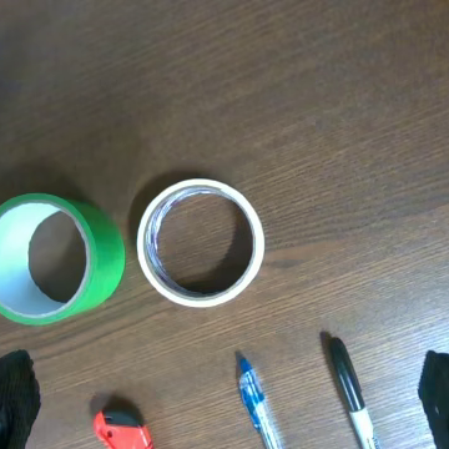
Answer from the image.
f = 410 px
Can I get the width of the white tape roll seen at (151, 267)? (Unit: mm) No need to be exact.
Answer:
about 90 mm
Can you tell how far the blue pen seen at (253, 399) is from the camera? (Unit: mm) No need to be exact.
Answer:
about 294 mm
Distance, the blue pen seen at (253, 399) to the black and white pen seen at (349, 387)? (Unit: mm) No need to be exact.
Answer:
about 69 mm
